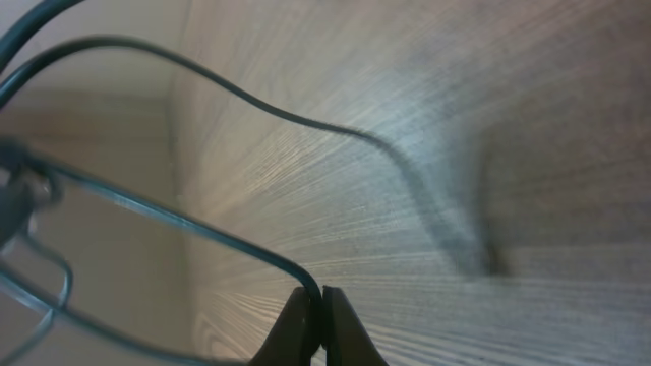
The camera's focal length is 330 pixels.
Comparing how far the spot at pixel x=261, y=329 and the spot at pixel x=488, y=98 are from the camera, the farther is the spot at pixel x=261, y=329.
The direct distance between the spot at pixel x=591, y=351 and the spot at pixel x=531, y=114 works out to 9.1 cm.
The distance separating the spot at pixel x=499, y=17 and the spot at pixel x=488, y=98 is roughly 3.3 cm.
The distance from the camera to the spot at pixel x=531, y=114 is 13.1 cm.
